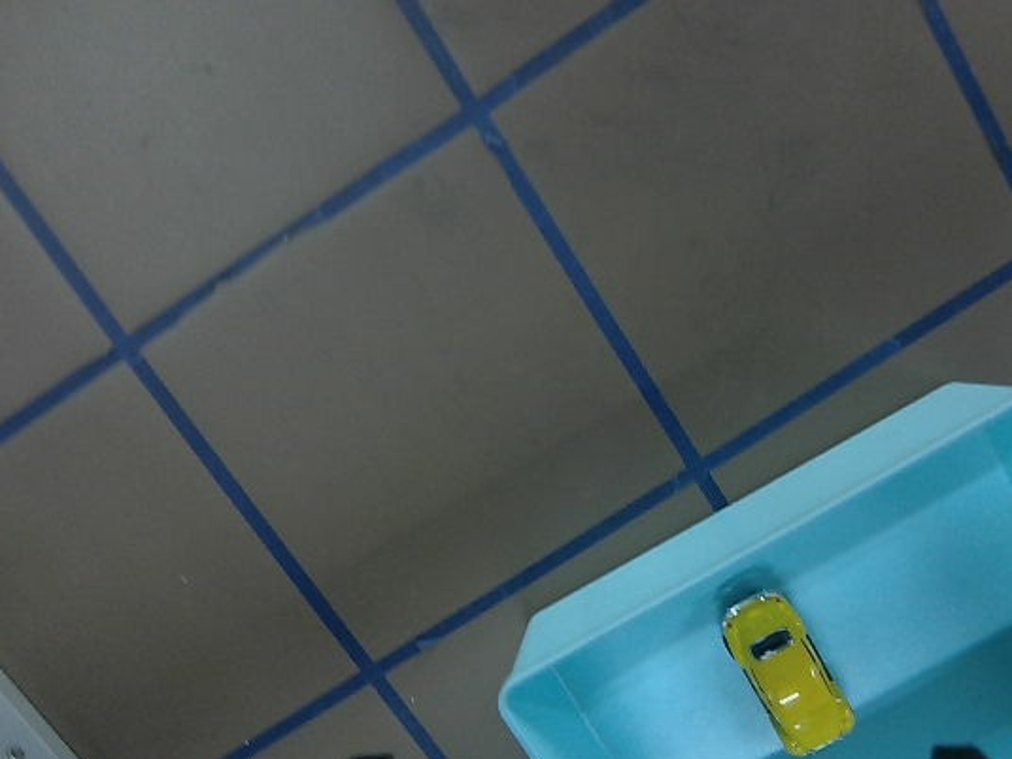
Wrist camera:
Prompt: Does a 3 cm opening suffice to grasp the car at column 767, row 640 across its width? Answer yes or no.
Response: no

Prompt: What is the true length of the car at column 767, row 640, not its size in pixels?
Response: 10.6 cm

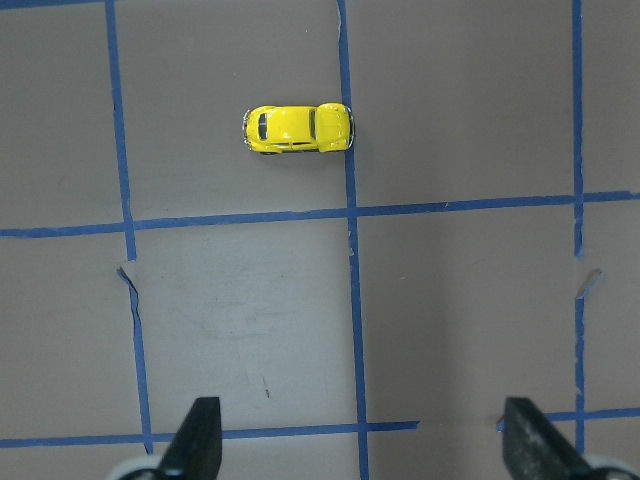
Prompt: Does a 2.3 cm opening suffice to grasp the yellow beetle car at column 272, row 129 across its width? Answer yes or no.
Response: no

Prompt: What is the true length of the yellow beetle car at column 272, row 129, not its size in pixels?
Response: 11.1 cm

